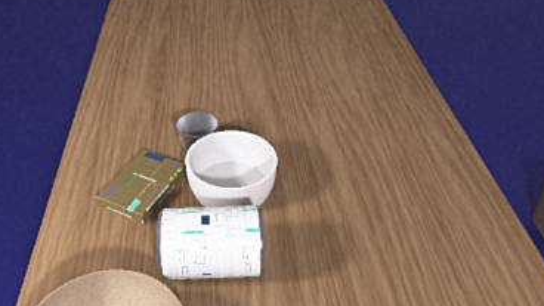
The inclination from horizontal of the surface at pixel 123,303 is 48°.
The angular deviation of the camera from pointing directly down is 50°.
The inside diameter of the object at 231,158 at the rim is 4 inches.
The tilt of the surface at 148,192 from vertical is 89°.
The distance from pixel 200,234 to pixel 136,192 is 6 inches.
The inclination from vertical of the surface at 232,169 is 89°.
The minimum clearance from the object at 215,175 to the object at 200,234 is 1 inch.
